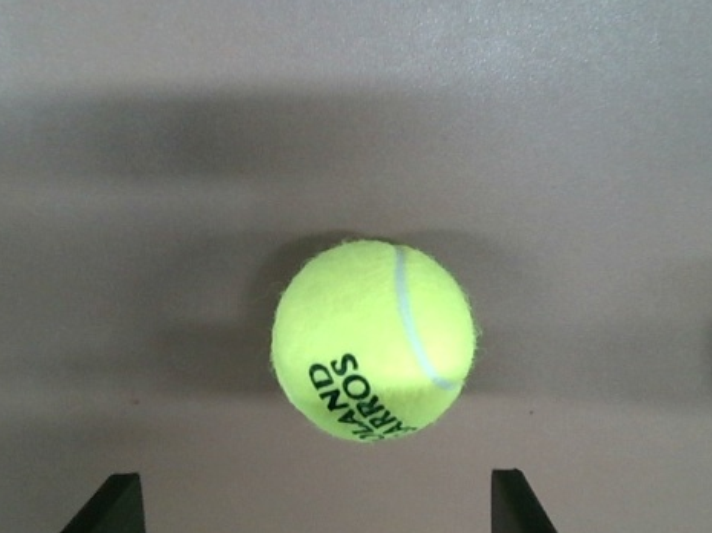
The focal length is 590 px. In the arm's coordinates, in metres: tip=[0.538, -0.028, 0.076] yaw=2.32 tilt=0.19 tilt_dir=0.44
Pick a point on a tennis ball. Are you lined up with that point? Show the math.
Tennis ball: at (372, 330)
Where the gripper would land: (327, 429)
Gap right in the image ≈ 0.015 m
Gap up in the image ≈ 0.035 m
Image right, in the arm's axes = (cos(yaw), sin(yaw)) = (cos(2.32), sin(2.32)) = (-0.681, 0.732)
Image up, in the arm's axes = (-sin(yaw), cos(yaw)) = (-0.732, -0.681)
Move = gap right × image right + gap up × image up = 0.015 × (-0.681, 0.732) + 0.035 × (-0.732, -0.681) = (-0.036, -0.013) m
Goal = tip + move = (0.538, -0.028) + (-0.036, -0.013) = (0.502, -0.041) m
Distance to move = √((-0.036)² + (-0.013)²) = 0.038 m
Lined up (within 0.02 m)? 0.038 ≥ 0.02, so no
